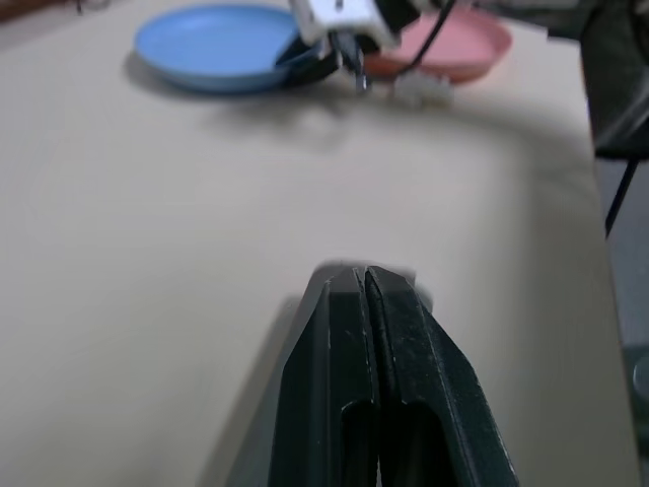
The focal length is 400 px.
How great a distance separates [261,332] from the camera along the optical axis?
205mm

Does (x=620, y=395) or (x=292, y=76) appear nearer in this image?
(x=620, y=395)

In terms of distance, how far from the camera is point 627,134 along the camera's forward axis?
847 mm

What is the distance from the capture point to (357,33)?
0.294 m

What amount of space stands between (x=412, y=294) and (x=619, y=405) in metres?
0.175

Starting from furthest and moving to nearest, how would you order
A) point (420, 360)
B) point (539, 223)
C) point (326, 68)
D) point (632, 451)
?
point (326, 68) → point (539, 223) → point (632, 451) → point (420, 360)

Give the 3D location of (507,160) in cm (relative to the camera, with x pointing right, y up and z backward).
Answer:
(14.3, 6.7, -31.2)

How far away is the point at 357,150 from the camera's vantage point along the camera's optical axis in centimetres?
31.2

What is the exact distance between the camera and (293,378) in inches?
2.46

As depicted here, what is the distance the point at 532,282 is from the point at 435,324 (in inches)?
7.48

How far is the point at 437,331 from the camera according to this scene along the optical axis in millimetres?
69

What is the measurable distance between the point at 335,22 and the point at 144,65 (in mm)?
237

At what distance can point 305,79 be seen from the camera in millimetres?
374

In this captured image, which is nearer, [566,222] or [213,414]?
[213,414]

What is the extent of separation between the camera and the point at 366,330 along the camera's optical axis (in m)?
0.069

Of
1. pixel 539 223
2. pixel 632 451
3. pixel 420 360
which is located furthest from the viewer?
pixel 539 223

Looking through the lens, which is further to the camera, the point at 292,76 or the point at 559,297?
the point at 292,76

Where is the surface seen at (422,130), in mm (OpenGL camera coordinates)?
(81, 97, -334)

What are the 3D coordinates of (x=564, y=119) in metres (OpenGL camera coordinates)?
(0.218, 0.116, -0.360)

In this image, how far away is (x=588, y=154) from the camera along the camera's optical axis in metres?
0.324

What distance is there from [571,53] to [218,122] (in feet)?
1.399
